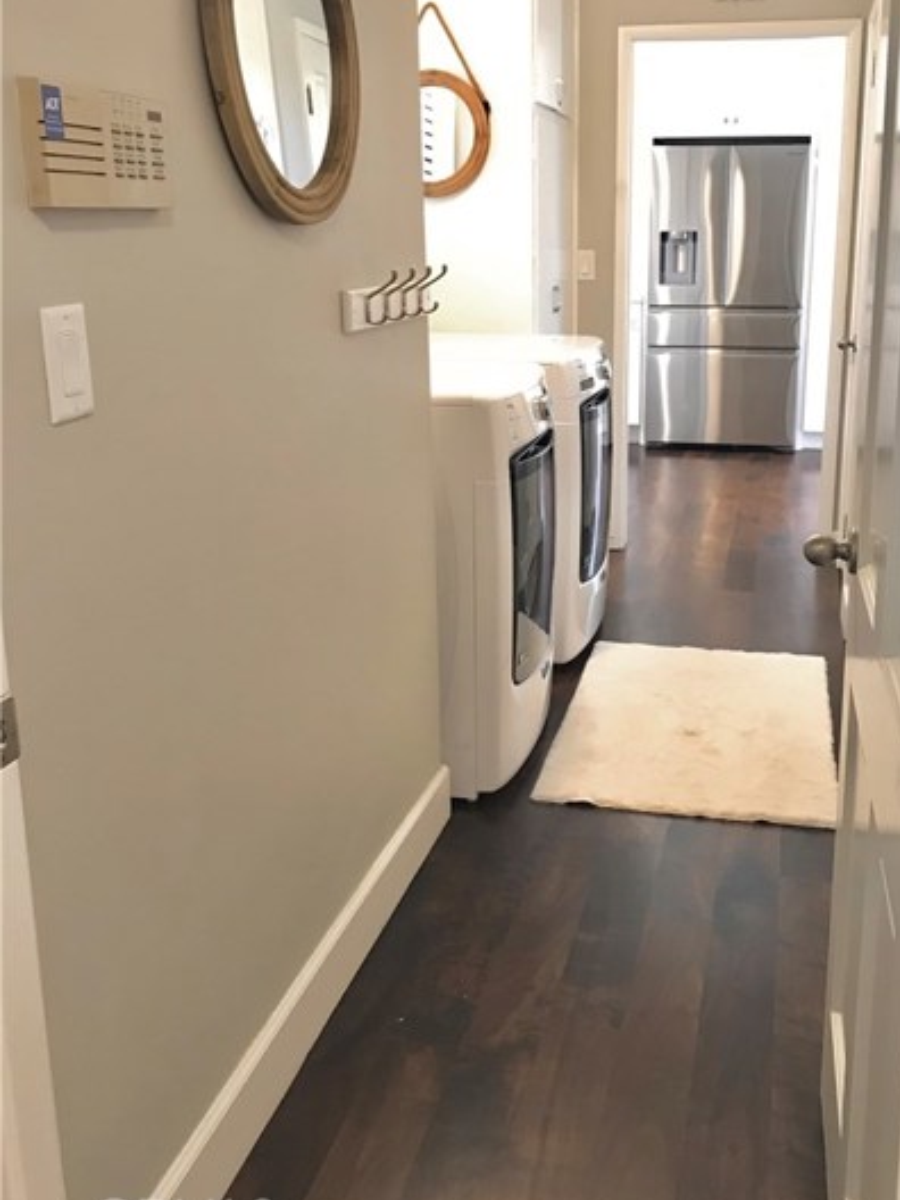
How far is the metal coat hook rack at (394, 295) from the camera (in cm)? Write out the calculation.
Opposite edges: (340, 300), (446, 277)
Real size ≈ 20.3 cm
Apparent size = sqrt((446 - 340)^2 + (300 - 277)^2) = 108 px
Focal length ≈ 1160 px
Depth = focal length * real size / apparent size = 1160 * 20.3 / 108 = 218.0 cm
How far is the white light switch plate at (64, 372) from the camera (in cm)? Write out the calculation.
Opposite edges: (61, 305), (73, 421)
Real size ≈ 12.6 cm
Apparent size = sqrt((73 - 61)^2 + (421 - 305)^2) = 117 px
Depth = focal length * real size / apparent size = 1160 * 12.6 / 117 = 124.9 cm
